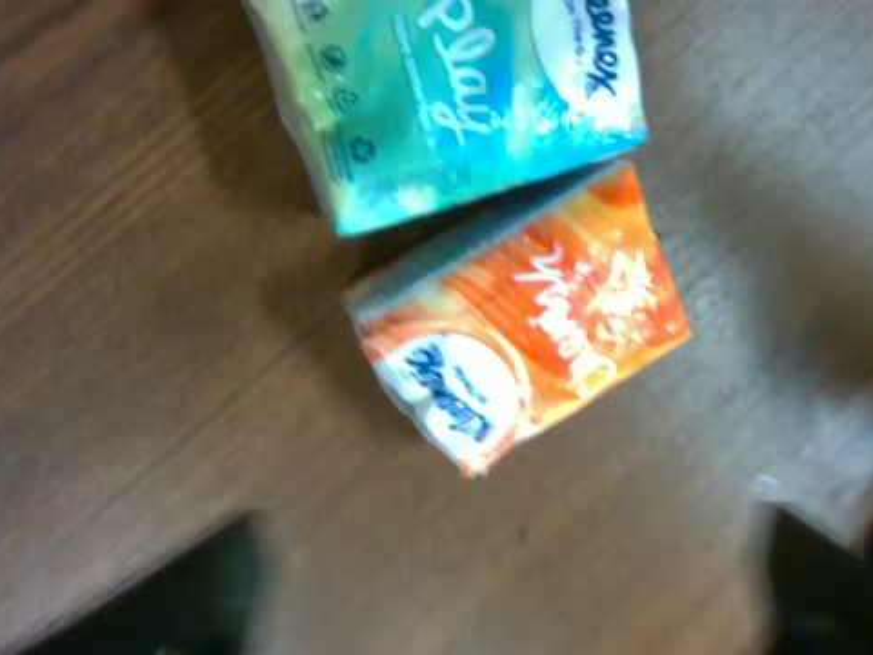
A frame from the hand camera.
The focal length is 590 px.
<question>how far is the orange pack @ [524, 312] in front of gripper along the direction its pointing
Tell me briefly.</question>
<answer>The along-axis distance from the fingertips to the orange pack @ [524, 312] works out to 0.05 metres.</answer>
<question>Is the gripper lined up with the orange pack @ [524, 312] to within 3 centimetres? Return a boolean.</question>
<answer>true</answer>
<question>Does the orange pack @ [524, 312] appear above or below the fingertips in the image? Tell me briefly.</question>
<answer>The orange pack @ [524, 312] appears above the fingertips in the image.</answer>
